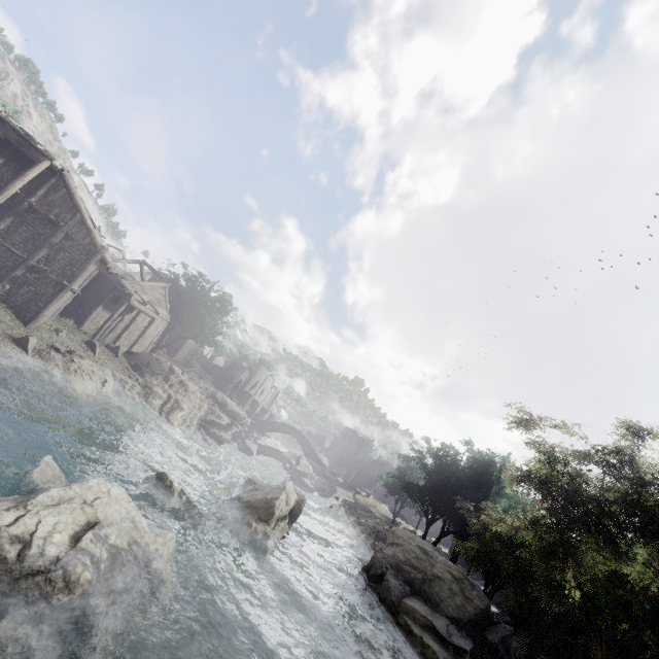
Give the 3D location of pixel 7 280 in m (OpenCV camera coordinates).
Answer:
(-19.90, -3.02, 20.38)

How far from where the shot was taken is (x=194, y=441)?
98.9 feet

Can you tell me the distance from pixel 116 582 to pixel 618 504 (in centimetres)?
1568

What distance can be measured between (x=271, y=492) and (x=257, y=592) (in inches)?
192

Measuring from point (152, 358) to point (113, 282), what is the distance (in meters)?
7.94

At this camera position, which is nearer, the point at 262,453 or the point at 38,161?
the point at 38,161

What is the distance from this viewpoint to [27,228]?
2108 cm

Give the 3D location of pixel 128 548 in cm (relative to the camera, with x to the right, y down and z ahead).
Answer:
(-567, 616, 928)

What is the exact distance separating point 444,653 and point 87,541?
15446mm

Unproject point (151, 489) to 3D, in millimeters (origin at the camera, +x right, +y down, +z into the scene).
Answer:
(-7597, 6849, 14094)

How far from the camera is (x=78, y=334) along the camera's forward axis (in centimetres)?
2652

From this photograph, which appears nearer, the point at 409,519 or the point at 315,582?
the point at 315,582

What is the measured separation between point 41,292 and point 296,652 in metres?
24.2

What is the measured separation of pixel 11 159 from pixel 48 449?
751 inches

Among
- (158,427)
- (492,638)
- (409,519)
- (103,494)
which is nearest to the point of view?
(103,494)

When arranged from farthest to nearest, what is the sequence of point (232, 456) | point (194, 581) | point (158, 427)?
point (232, 456)
point (158, 427)
point (194, 581)

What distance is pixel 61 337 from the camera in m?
23.5

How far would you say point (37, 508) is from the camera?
8.12 m

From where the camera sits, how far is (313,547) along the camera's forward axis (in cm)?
2294

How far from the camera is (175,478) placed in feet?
65.5

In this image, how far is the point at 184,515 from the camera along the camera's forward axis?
46.9 ft

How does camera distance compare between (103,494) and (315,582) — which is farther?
(315,582)

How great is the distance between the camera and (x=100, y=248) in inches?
904
